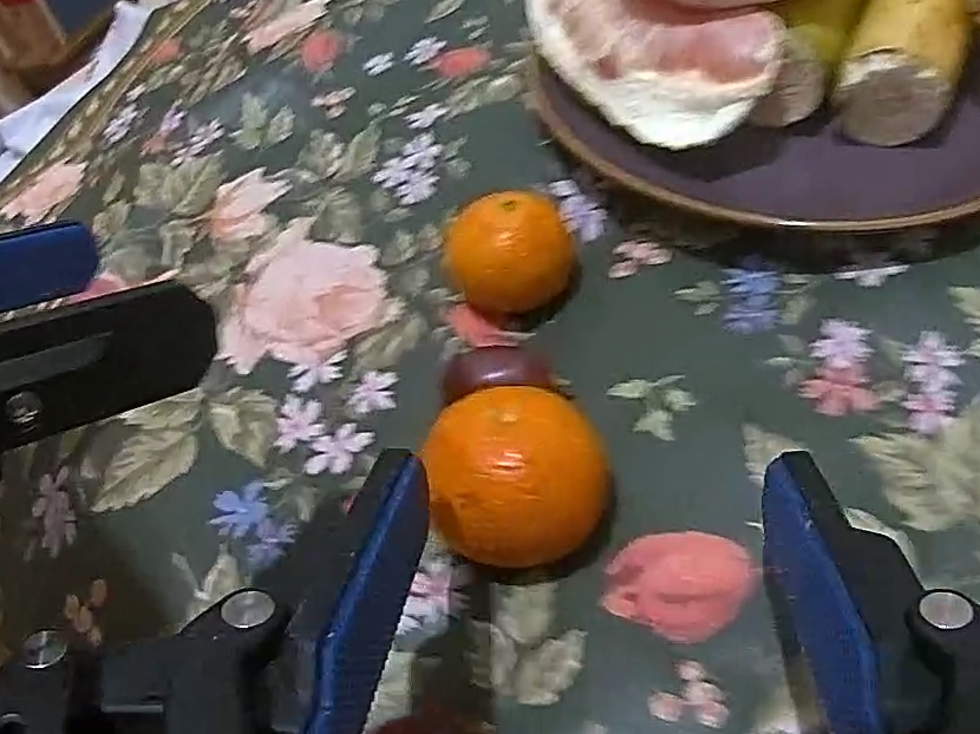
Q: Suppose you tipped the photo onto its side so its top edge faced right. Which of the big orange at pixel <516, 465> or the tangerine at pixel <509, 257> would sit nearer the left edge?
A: the big orange
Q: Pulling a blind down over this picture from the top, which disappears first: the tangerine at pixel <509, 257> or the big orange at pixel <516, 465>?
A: the tangerine
